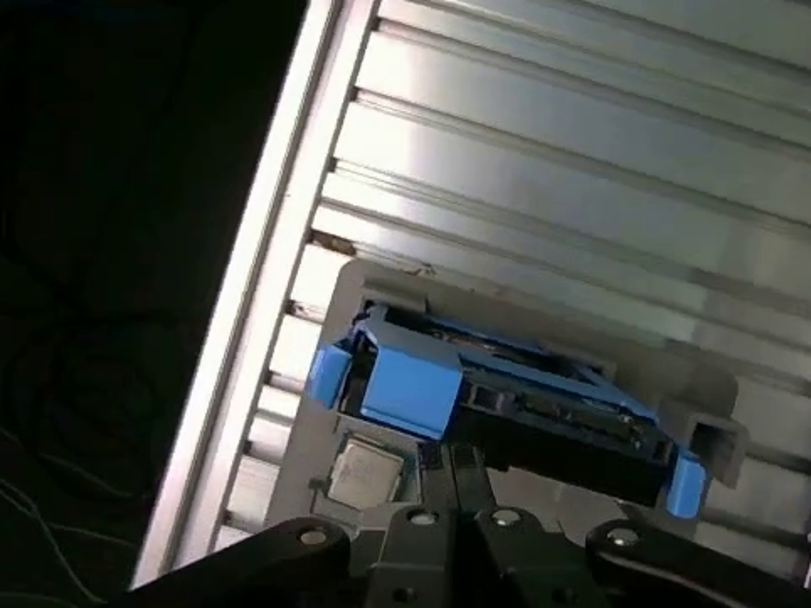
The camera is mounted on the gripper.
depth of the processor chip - 33.3 cm
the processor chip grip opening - 3.3 cm
